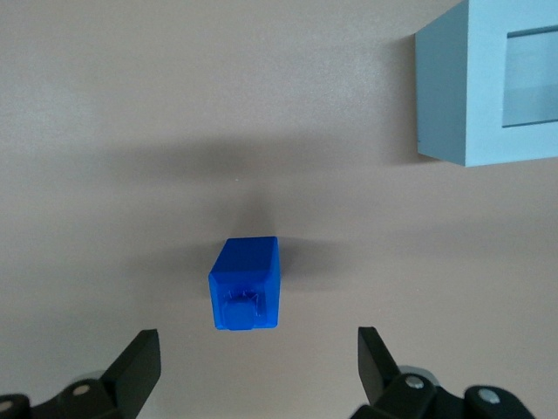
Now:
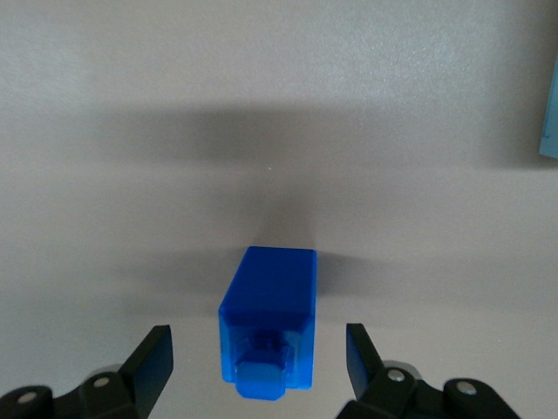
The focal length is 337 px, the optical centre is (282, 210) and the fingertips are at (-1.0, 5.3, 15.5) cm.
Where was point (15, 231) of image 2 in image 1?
[46, 248]
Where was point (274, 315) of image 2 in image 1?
[246, 274]
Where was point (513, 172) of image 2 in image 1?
[404, 167]
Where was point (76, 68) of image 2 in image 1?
[90, 121]
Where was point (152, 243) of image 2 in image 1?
[154, 244]
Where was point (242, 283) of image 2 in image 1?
[224, 260]
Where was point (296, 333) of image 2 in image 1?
[261, 284]
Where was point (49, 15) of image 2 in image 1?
[69, 85]
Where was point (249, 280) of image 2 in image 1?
[228, 258]
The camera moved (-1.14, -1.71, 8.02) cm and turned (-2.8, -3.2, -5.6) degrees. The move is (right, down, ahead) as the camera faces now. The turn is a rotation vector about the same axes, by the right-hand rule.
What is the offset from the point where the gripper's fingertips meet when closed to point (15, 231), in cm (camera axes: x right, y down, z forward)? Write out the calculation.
Match in image 1: (46, 248)
Lens distortion: small
Corrected for the turn = (46, 248) rotated by (2.8, 3.2, 5.6) degrees = (72, 209)
Disparity in x = 72 - 15 = 57 px
Pixels from centre = 72 - 282 = -210 px
Depth = (focal length * move right - pixels from centre * move ahead) / disparity = (337 * (-1.14) - (-210) * 8.02) / 57 = (-384.18 - (-1684.2)) / 57 = 1300.02 / 57 = 22.8 cm
Right of the camera ≈ -18.3 cm
Down from the camera ≈ 1.5 cm
From the fingertips = (right, down, depth) - fingertips = (-18.3, 1.5, 22.8) - (-1.0, 5.3, 15.5) = (-17.3, -3.8, 7.3) cm
If I closed now, would that point be between the fingertips? no
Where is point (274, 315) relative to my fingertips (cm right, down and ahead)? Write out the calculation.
Match in image 1: (246, 274)
Lens distortion: small
Corrected for the turn = (246, 274) rotated by (2.8, 3.2, 5.6) degrees = (260, 254)
Disparity in y = 254 - 315 = -61 px
Pixels from centre = 254 - 210 = 44 px
Depth = (focal length * move down - pixels from centre * move ahead) / disparity = (337 * (-1.71) - 44 * 8.02) / (-61) = (-576.27 - 352.88) / (-61) = -929.15 / (-61) = 15.2 cm
Right of the camera = (x - centre x) * depth / focal length = (274 - 282) * 15.2 / 337 = -0.4 cm
Down from the camera = (y - centre y) * depth / focal length = (315 - 210) * 15.2 / 337 = 4.7 cm
From the fingertips = (right, down, depth) - fingertips = (-0.4, 4.7, 15.2) - (-1.0, 5.3, 15.5) = (0.6, -0.6, -0.3) cm
If I closed now, would that point be between the fingertips? yes
